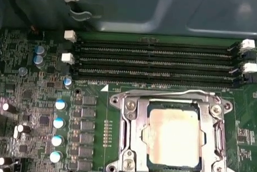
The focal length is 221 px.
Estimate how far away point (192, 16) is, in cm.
17.4
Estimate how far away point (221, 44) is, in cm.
19.6
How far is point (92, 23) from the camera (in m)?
0.195
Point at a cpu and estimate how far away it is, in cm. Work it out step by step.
Pixel: (173, 136)
Opposite edges: (141, 135), (199, 138)
Apparent span = √((199 − 141)² + (138 − 135)²) = 58 px
Real span ≈ 4.6 cm
Depth = focal length × real span ÷ apparent span = 221 × 4.6 ÷ 58 = 17.5 cm
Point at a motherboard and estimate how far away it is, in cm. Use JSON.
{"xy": [51, 103], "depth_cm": 18.8}
